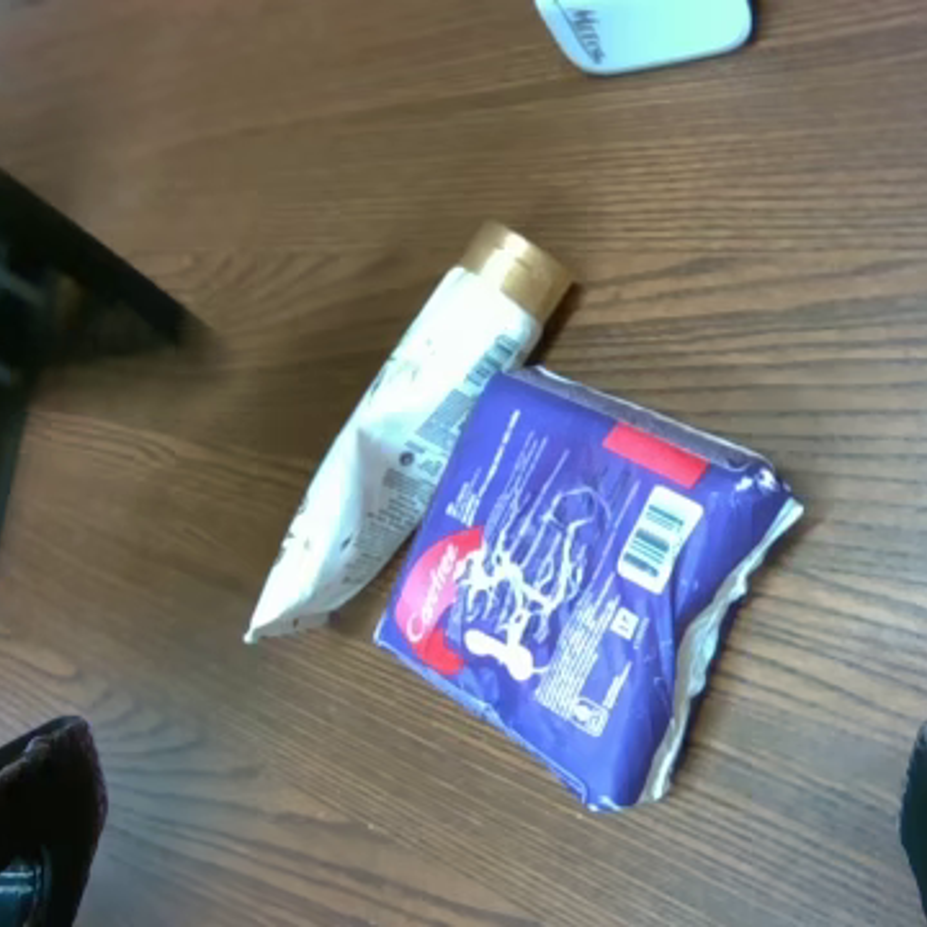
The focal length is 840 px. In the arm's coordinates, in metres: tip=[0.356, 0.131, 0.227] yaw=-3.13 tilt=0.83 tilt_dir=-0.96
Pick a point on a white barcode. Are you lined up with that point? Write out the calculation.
White barcode: pixel (668, 524)
Where the gripper would land, going straight down: (856, 690)
Error right in the picture ~ -0.046 m
Error up in the picture ~ 0.056 m
Picture right, in the arm's axes = (cos(yaw), sin(yaw)) = (cos(-3.13), sin(-3.13)) = (-1.000, -0.012)
Picture up, in the arm's axes = (-sin(yaw), cos(yaw)) = (0.012, -1.000)
Move = error right * picture right + error up * picture up = -0.046 * (-1.000, -0.012) + 0.056 * (0.012, -1.000) = (0.047, -0.055) m
Target = tip + move = (0.356, 0.131) + (0.047, -0.055) = (0.403, 0.076) m
Distance to move = sqrt(0.047**2 + (-0.055)**2) = 0.072 m
Lined up (within 0.02 m)? 0.072 >= 0.02, so no
